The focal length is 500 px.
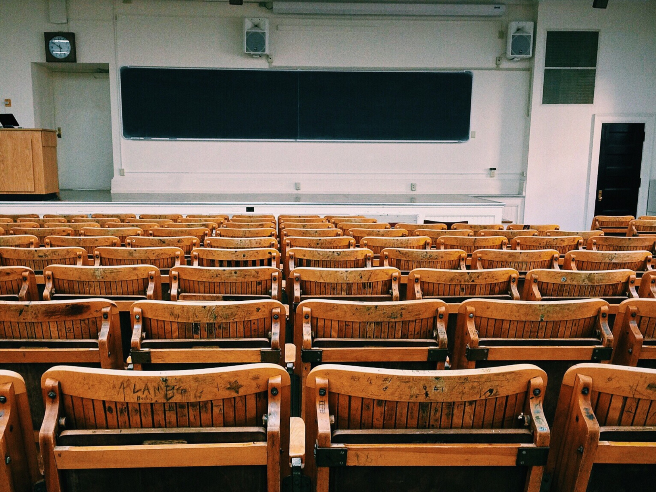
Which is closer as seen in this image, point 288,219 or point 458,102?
point 288,219

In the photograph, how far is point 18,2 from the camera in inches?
357

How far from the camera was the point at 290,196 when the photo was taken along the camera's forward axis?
9451 millimetres

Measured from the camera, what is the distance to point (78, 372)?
114cm

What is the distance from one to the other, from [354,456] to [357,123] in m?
9.13

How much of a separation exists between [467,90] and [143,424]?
976 centimetres

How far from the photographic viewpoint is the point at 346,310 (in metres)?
1.82

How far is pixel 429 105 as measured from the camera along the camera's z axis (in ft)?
32.1

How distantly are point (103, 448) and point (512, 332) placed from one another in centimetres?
145

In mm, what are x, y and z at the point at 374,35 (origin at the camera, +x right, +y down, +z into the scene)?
(895, -4035, 9527)

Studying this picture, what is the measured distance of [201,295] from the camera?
2.44 metres

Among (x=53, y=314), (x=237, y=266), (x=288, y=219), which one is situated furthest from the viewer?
(x=288, y=219)

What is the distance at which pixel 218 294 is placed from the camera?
2506mm

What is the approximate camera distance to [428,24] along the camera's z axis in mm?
9546

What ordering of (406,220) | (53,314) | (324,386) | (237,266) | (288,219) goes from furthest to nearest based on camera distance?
(406,220)
(288,219)
(237,266)
(53,314)
(324,386)

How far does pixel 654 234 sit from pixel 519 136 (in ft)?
15.0

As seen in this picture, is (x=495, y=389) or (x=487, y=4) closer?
(x=495, y=389)

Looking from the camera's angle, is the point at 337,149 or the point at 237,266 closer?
the point at 237,266

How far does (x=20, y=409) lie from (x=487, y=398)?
110 cm

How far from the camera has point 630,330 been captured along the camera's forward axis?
75.0 inches

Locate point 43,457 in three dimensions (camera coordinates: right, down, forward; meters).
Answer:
(-0.65, 0.48, 1.13)

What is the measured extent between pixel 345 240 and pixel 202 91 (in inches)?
273

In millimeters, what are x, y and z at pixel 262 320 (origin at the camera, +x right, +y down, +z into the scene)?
(-248, 281, 1871)
